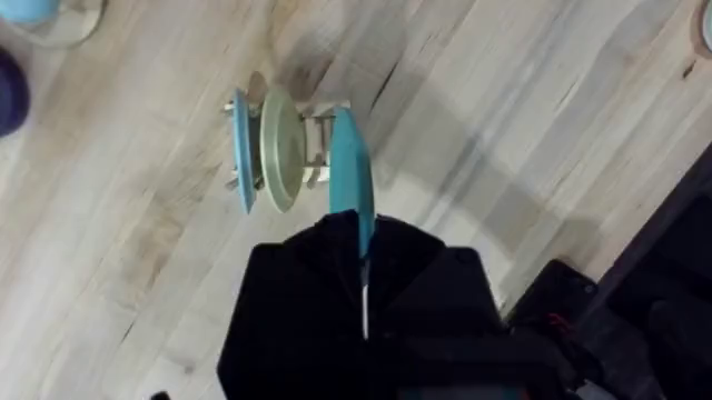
Which object lies further away from the lens, the spot at column 603, row 200 or the spot at column 642, row 246?
the spot at column 642, row 246
Which object lies further away from the lens, the spot at column 276, row 27 or the spot at column 574, row 310?
the spot at column 574, row 310
Which object lies further away from the lens, the spot at column 23, row 368 or the spot at column 59, row 118?
the spot at column 23, row 368
